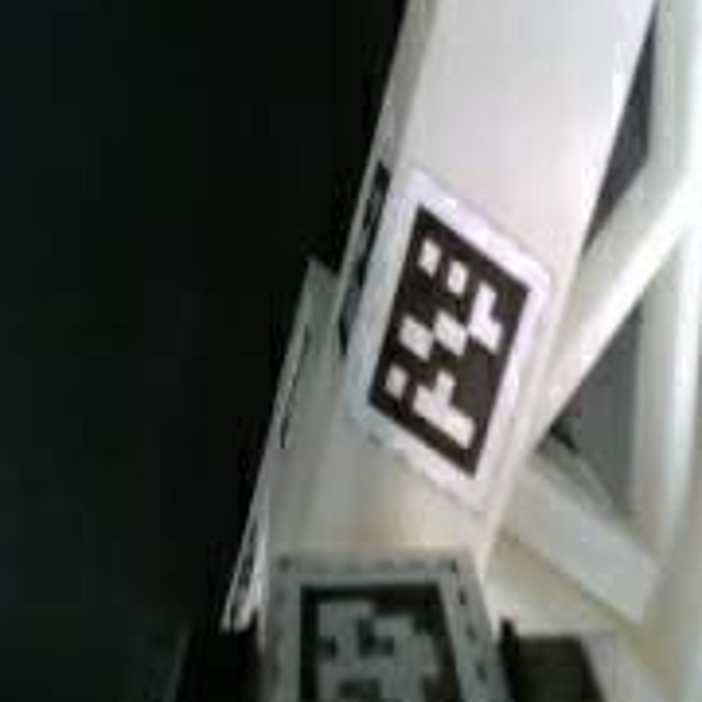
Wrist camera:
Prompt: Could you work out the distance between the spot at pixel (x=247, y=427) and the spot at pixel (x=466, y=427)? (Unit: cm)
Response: 11.8

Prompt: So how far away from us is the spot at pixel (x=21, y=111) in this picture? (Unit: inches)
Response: 7.2

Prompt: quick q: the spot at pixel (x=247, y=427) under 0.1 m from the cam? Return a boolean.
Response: False

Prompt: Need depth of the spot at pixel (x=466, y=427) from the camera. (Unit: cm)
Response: 9.7

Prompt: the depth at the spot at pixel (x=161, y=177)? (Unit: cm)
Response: 18.8

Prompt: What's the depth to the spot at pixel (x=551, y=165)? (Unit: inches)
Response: 3.6

